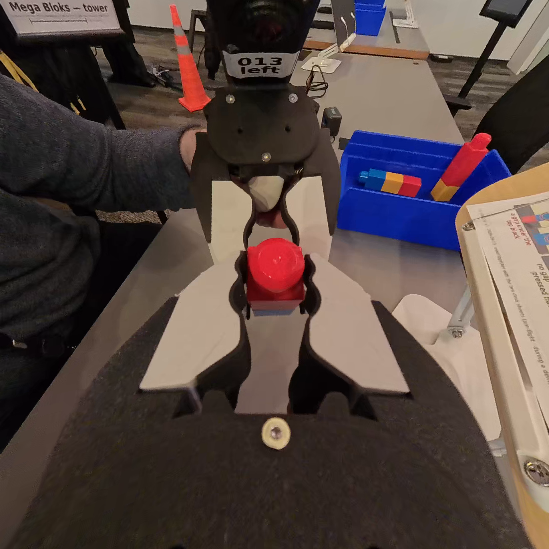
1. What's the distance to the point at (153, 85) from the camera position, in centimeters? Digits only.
274
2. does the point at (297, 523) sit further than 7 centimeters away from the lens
no
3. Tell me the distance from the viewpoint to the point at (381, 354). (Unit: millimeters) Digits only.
71
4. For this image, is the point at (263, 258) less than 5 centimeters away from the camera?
no
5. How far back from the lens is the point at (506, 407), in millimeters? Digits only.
140
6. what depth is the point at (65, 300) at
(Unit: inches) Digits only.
13
